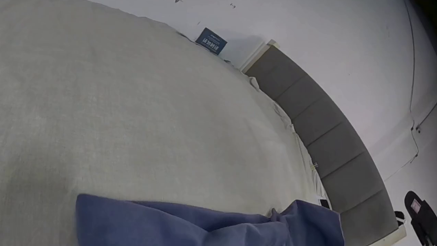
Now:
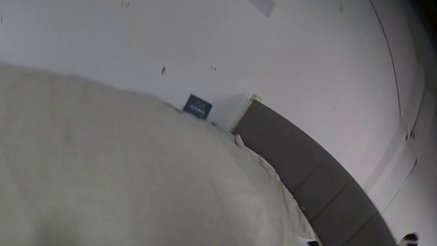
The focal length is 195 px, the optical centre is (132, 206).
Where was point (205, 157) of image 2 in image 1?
[233, 95]
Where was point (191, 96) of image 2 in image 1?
[206, 30]
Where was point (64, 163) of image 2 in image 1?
[98, 84]
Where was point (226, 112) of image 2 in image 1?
[241, 52]
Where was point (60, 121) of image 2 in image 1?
[79, 37]
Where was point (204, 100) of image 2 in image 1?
[219, 36]
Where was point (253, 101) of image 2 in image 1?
[271, 46]
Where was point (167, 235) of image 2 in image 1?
[226, 181]
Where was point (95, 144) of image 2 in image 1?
[129, 65]
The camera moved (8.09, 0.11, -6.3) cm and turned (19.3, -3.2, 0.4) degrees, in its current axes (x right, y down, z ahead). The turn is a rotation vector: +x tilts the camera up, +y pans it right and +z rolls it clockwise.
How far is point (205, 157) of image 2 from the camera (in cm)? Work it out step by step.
Same point in image 1: (233, 95)
Lens distortion: too large to triangulate
Estimated depth ≈ 55.6 cm
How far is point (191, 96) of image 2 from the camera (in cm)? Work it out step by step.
Same point in image 1: (206, 30)
Lens distortion: too large to triangulate
Estimated depth ≈ 104.6 cm
